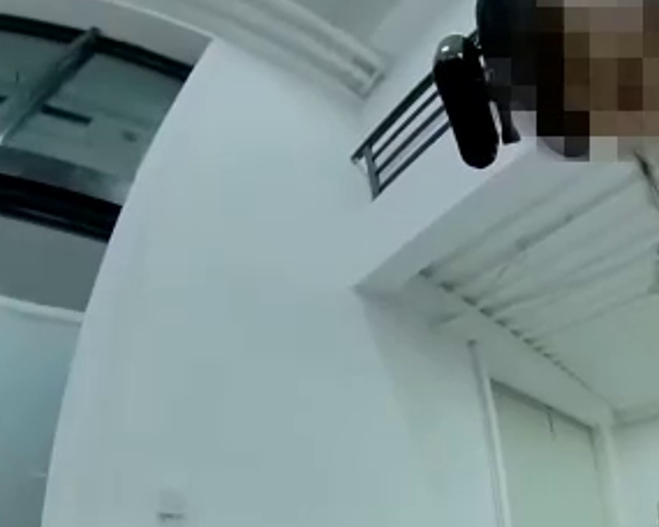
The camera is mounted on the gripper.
Input: What is the depth value of pixel <336, 135>?
(A) 1.46 m
(B) 2.97 m
Output: (B) 2.97 m
Input: What is the depth value of pixel <202, 199>?
(A) 0.67 m
(B) 2.57 m
(C) 1.05 m
(D) 1.64 m
Output: (D) 1.64 m
Input: What is the depth value of pixel <306, 239>?
(A) 1.92 m
(B) 0.46 m
(C) 0.22 m
(D) 0.94 m
Output: (A) 1.92 m
Input: What is the depth value of pixel <163, 303>?
(A) 1.20 m
(B) 3.30 m
(C) 1.99 m
Output: (A) 1.20 m
Input: What is the depth value of pixel <223, 310>?
(A) 2.66 m
(B) 1.34 m
Output: (B) 1.34 m
